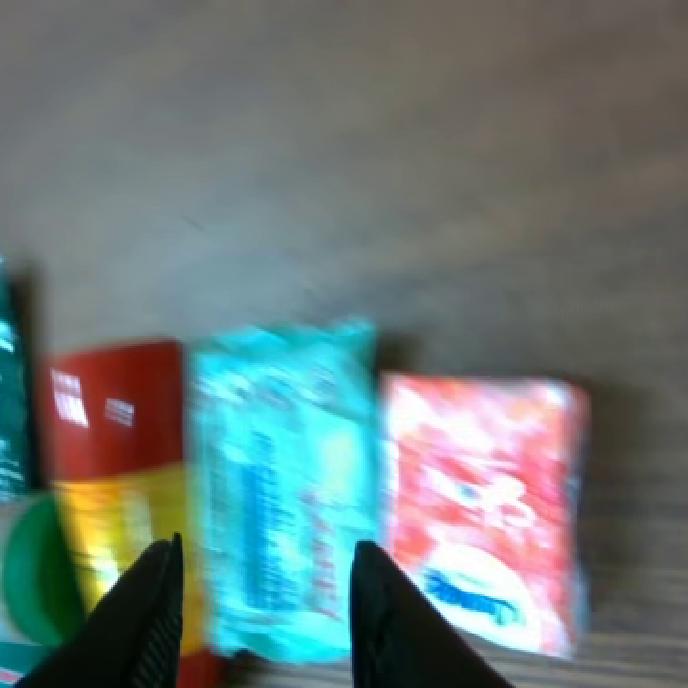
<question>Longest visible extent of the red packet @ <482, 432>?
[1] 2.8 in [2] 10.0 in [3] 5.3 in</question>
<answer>[1]</answer>
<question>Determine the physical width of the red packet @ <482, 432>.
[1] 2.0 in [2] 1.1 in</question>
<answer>[1]</answer>
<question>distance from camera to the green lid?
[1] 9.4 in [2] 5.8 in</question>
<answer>[1]</answer>
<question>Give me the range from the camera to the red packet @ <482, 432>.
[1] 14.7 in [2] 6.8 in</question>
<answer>[2]</answer>
